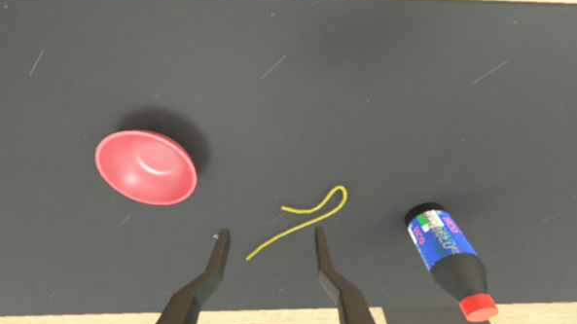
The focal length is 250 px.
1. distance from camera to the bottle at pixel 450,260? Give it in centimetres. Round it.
It's about 26cm away.
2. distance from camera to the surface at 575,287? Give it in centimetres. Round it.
It's about 48cm away.
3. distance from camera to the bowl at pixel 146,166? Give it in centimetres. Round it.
It's about 28cm away.
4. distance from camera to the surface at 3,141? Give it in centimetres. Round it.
It's about 26cm away.
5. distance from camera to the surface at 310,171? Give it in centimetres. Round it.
It's about 29cm away.
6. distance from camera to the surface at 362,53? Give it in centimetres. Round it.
It's about 21cm away.
